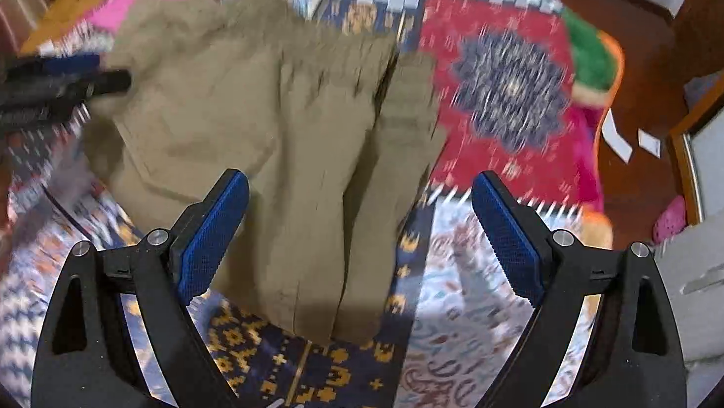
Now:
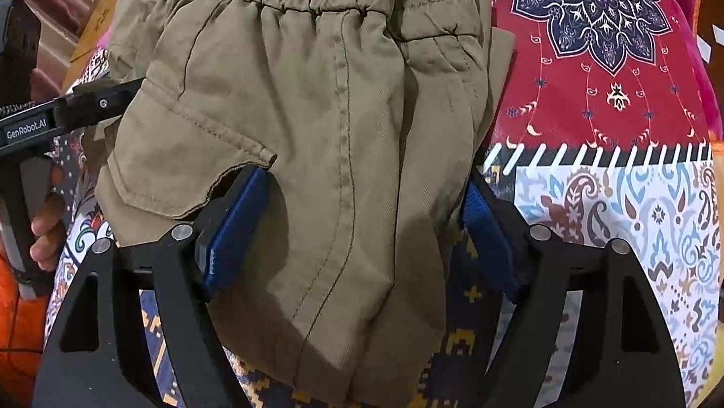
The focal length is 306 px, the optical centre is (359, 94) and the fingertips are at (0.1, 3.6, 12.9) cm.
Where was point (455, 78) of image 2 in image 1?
[409, 149]
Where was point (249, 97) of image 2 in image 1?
[260, 124]
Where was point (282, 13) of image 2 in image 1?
[298, 74]
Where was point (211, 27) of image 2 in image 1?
[236, 66]
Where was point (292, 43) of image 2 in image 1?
[301, 98]
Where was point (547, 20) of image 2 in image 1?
[473, 113]
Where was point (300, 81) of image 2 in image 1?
[301, 124]
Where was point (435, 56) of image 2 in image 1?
[398, 133]
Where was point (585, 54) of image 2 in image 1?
[494, 139]
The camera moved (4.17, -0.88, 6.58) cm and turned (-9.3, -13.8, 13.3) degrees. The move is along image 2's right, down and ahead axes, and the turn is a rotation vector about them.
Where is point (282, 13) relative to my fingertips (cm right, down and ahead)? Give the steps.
In image 1: (298, 74)
Lens distortion: small
With the camera's turn undone = (298, 74) rotated by (9.3, 13.8, -13.3) degrees = (363, 30)
Shift in x = 363 - 282 = 81 px
Pixels from centre = 363 - 359 = 4 px
Depth = (focal length * move right - pixels from centre * move ahead) / shift = (306 * 4.17 - 4 * 6.58) / 81 = (1276.02 - 26.32) / 81 = 1249.7 / 81 = 15.4 cm
Right of the camera: about -4.1 cm
Down from the camera: about -4.3 cm
Offset = (right, down, depth) - fingertips = (-4.1, -4.3, 15.4) - (0.1, 3.6, 12.9) = (-4.2, -7.9, 2.5) cm
Between the fingers? no
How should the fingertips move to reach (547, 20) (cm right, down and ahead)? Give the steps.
In image 1: (473, 113)
Lens distortion: too large to triangulate
Depth: about 12.4 cm
Right of the camera: about 9.1 cm
Down from the camera: about -3.6 cm
Offset = (right, down, depth) - fingertips = (9.1, -3.6, 12.4) - (0.1, 3.6, 12.9) = (9.0, -7.2, -0.5) cm
Between the fingers? no
